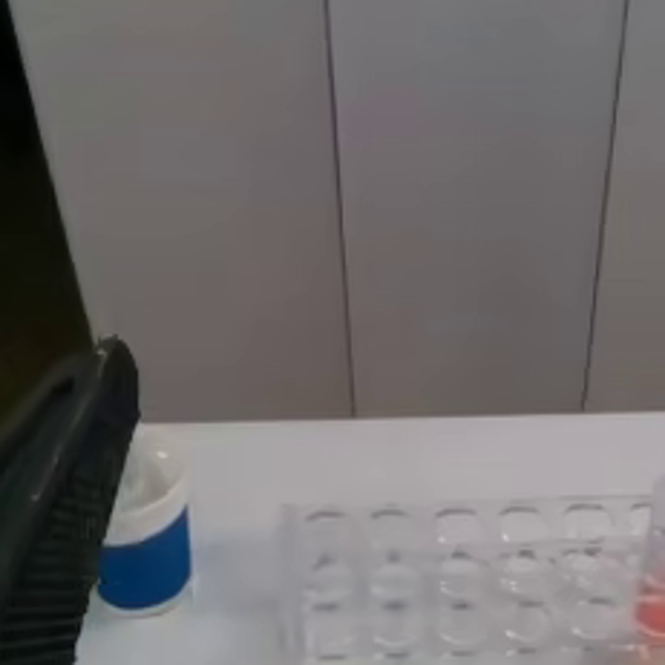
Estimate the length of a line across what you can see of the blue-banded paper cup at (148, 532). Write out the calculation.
True size ≈ 10.7 cm
Endpoints: (141, 615), (158, 435)
Apparent size = √((158 − 141)² + (615 − 435)²) = 181 px
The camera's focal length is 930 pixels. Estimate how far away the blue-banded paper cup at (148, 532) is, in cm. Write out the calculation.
Depth = focal length × true size ÷ apparent size = 930 × 10.7 ÷ 181 = 55.0 cm
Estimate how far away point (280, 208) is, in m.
1.313
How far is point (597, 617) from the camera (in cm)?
49.4
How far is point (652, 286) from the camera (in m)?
1.358
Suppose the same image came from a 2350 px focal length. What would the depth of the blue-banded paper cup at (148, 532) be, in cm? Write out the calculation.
Depth = focal length × true size ÷ apparent size = 2350 × 10.7 ÷ 181 = 138.9 cm
